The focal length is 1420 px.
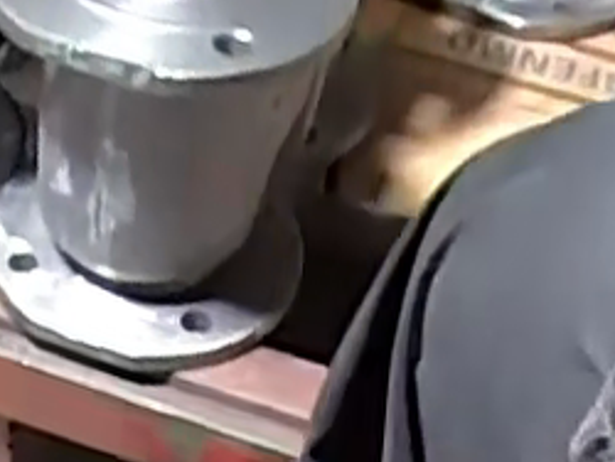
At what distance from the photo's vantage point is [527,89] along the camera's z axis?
101.5 cm

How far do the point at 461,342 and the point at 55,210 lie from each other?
0.402 m

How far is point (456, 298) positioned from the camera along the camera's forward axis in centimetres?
37.8

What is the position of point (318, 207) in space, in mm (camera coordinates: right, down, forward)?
(7, -14, 903)

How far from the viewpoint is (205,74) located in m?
0.618

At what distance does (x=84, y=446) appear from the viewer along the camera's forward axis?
0.735 m

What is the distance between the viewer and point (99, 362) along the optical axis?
0.762 meters

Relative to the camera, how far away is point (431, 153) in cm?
93.8

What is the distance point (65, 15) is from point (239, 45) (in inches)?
3.12

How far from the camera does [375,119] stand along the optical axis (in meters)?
1.068

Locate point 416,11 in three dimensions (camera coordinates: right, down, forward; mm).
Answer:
(78, -159, 1054)

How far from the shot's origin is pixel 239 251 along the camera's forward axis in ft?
2.503

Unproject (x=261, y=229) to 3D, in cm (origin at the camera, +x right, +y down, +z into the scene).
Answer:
(-2.5, -0.1, 78.8)

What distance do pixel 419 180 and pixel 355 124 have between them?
0.134 metres

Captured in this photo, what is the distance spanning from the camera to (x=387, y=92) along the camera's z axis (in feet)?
3.395
